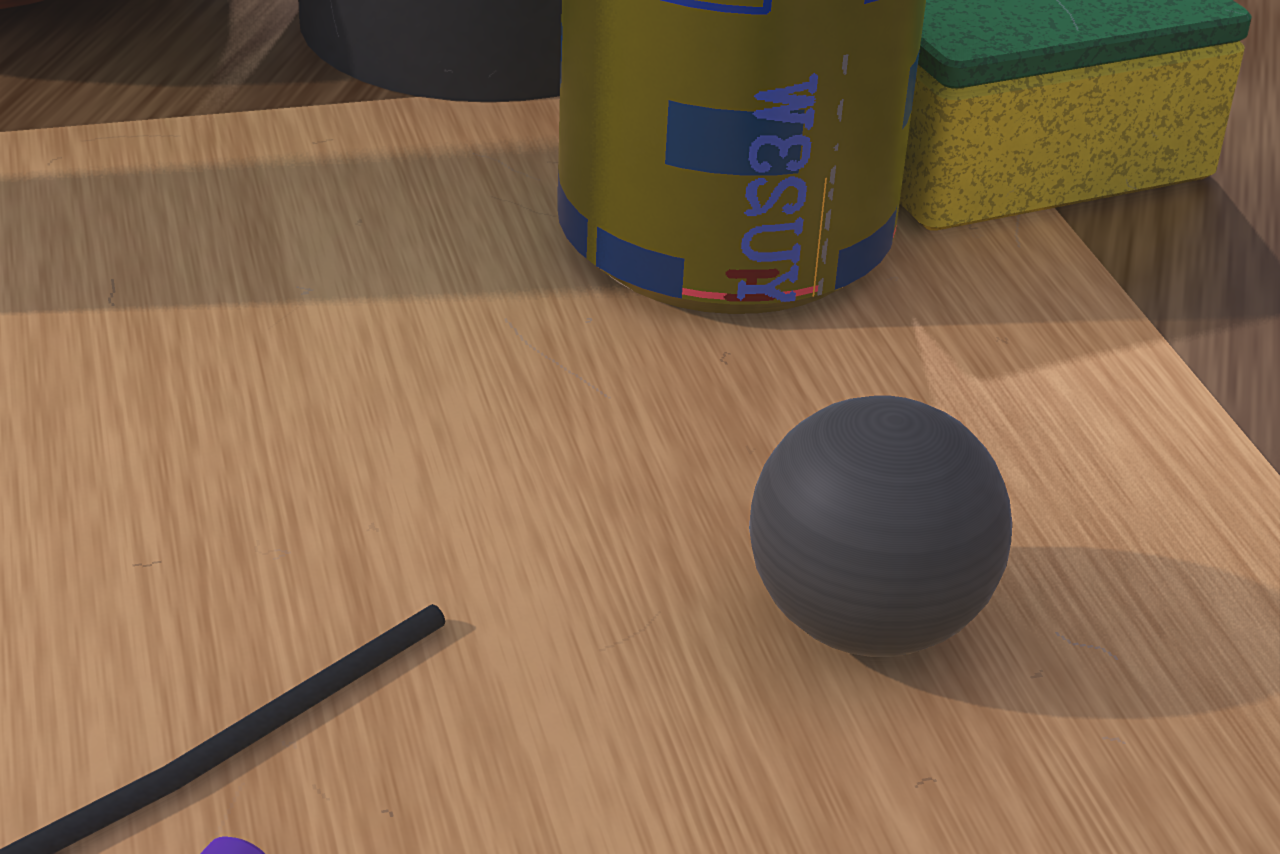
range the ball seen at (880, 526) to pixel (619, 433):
0.081 metres.
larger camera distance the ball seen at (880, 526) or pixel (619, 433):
Pixel (619, 433).
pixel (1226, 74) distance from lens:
0.441 metres.
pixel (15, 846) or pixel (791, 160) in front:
Pixel (15, 846).
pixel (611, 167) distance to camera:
0.392 metres.
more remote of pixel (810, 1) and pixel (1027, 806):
Pixel (810, 1).
